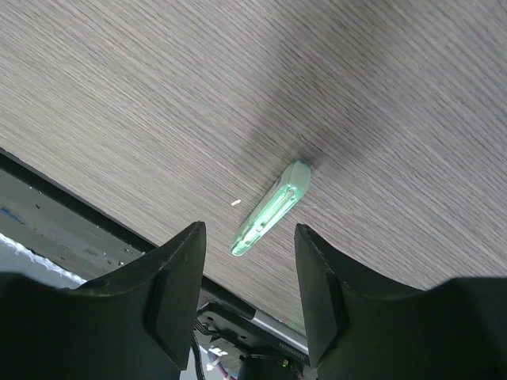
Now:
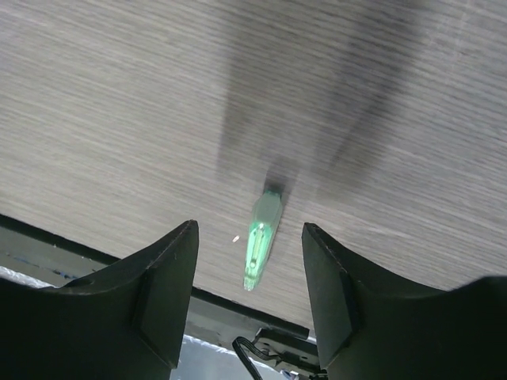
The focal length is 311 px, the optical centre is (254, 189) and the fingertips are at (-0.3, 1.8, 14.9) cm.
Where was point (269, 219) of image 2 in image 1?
[302, 183]
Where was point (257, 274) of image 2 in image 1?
[255, 240]
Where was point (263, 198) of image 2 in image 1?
[297, 166]
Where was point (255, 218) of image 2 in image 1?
[289, 181]
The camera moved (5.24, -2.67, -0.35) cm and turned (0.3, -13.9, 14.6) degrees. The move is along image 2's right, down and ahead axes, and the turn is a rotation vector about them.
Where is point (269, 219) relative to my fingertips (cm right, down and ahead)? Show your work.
Same point in image 1: (302, 183)
Lens distortion: small
Without the rotation = (302, 183) rotated by (-0.3, 13.9, -14.6) degrees = (380, 161)
Shift in x = 380 - 269 = 111 px
Pixels from centre = 380 - 254 = 126 px
Depth = (focal length * move right - pixels from centre * move ahead) / shift = (311 * 5.24 - 126 * (-0.35)) / 111 = (1629.64 - (-44.1)) / 111 = 1673.74 / 111 = 15.1 cm
Right of the camera = (x - centre x) * depth / focal length = (269 - 254) * 15.1 / 311 = 0.7 cm
Down from the camera = (y - centre y) * depth / focal length = (219 - 189) * 15.1 / 311 = 1.5 cm
From the fingertips = (right, down, depth) - fingertips = (0.7, 1.5, 15.1) - (-0.3, 1.8, 14.9) = (1.0, -0.3, 0.2) cm
Between the fingers? yes
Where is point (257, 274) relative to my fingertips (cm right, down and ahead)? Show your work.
Same point in image 1: (255, 240)
Lens distortion: small
Without the rotation = (255, 240) rotated by (-0.3, 13.9, -14.6) degrees = (345, 232)
Shift in x = 345 - 257 = 88 px
Pixels from centre = 345 - 254 = 91 px
Depth = (focal length * move right - pixels from centre * move ahead) / shift = (311 * 5.24 - 91 * (-0.35)) / 88 = (1629.64 - (-31.85)) / 88 = 1661.49 / 88 = 18.9 cm
Right of the camera = (x - centre x) * depth / focal length = (257 - 254) * 18.9 / 311 = 0.2 cm
Down from the camera = (y - centre y) * depth / focal length = (274 - 189) * 18.9 / 311 = 5.2 cm
From the fingertips = (right, down, depth) - fingertips = (0.2, 5.2, 18.9) - (-0.3, 1.8, 14.9) = (0.5, 3.4, 4.0) cm
Between the fingers? no
